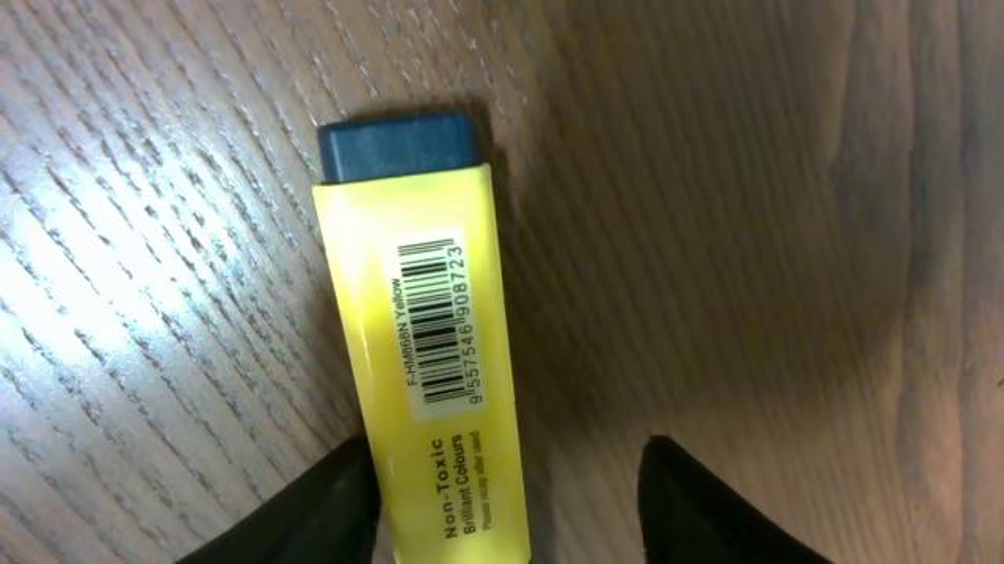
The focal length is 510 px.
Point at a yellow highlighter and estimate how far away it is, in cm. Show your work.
Location: (402, 196)
Edge pixels: (350, 352), (506, 335)
Size in pixels = √((506 − 350)² + (352 − 335)²) = 157 px
Real size ≈ 2.3 cm
Distance = focal length × real size ÷ size in pixels = 510 × 2.3 ÷ 157 = 7.5 cm
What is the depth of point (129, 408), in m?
0.08
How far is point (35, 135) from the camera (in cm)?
7.0
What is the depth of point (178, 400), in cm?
8.6
